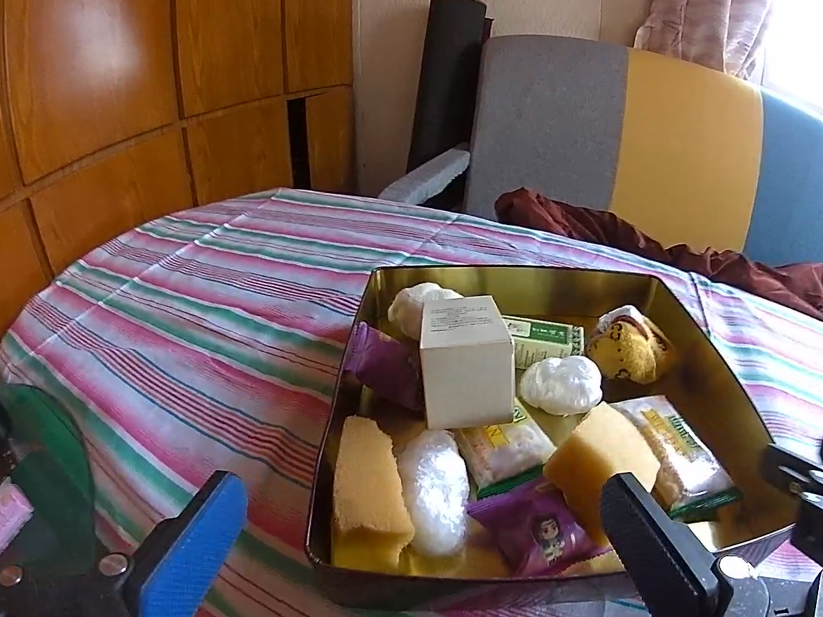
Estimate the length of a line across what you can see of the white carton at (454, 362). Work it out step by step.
Physical size ≈ 4.8 cm
Edges: (421, 365), (514, 358)
Size in pixels = √((514 - 421)² + (365 - 358)²) = 93 px
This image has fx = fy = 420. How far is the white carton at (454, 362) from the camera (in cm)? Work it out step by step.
Distance = focal length · physical size / size in pixels = 420 · 4.8 / 93 = 21.7 cm
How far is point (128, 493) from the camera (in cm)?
22.4
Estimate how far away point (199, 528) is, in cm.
7.9
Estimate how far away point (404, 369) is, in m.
0.29
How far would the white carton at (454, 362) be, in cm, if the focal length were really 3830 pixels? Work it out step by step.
Distance = focal length · physical size / size in pixels = 3830 · 4.8 / 93 = 197.7 cm
